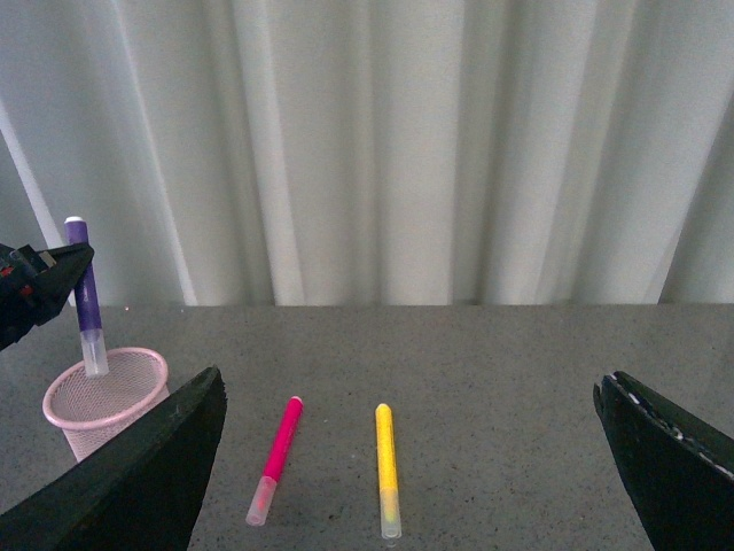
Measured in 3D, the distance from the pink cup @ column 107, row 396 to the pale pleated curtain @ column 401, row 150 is 0.40 m.
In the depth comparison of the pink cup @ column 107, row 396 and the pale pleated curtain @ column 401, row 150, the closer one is the pink cup.
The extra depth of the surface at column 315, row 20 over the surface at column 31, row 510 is 0.42 m.
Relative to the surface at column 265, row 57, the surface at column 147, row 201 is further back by 0.13 m.
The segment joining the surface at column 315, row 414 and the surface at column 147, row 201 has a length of 0.38 m.
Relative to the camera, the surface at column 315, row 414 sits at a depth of 0.47 m.
